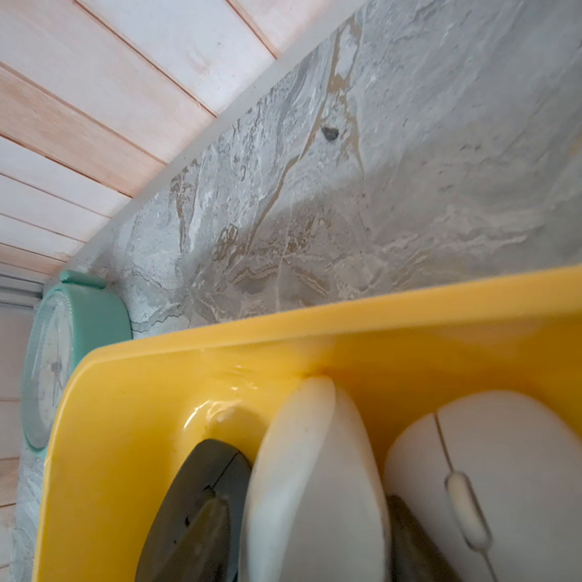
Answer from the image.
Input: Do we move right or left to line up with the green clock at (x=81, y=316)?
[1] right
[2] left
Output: [2]
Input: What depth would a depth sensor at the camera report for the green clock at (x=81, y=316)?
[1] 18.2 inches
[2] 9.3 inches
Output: [2]
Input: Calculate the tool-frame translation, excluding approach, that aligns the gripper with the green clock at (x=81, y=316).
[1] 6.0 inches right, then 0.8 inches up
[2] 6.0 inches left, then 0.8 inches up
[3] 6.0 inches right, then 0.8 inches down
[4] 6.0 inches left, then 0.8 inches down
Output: [4]
